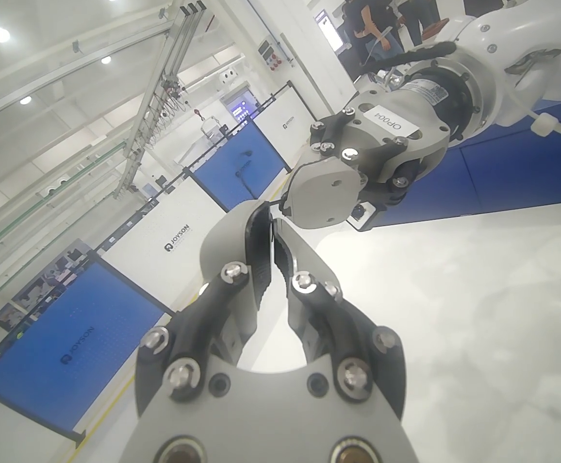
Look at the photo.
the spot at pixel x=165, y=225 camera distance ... 2.78 metres.
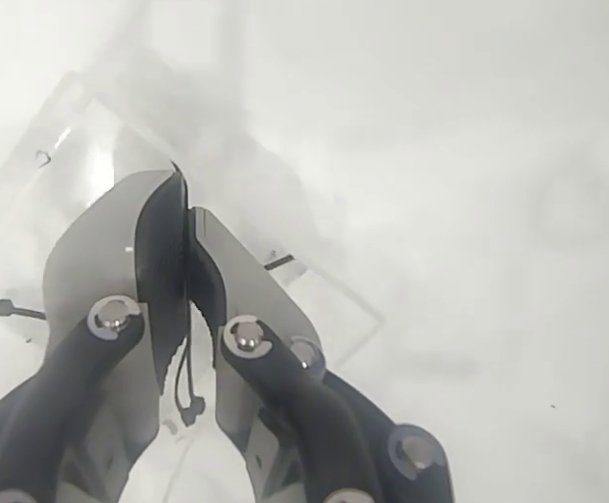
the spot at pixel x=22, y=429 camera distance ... 0.07 metres.
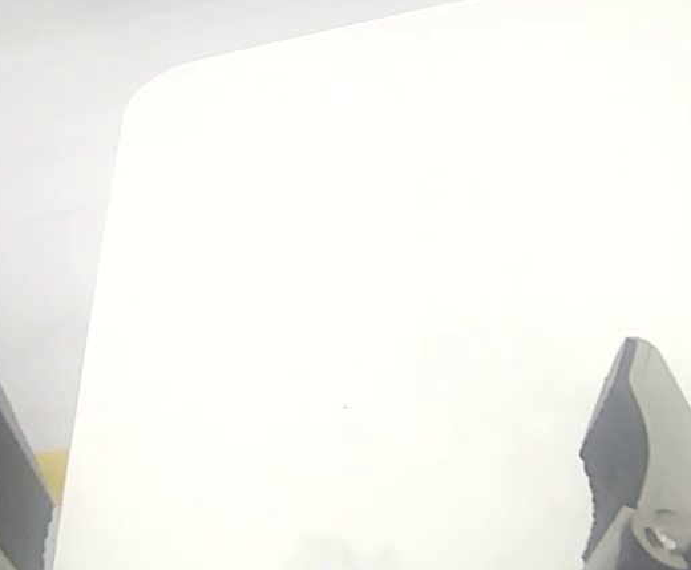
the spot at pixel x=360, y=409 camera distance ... 0.28 metres.
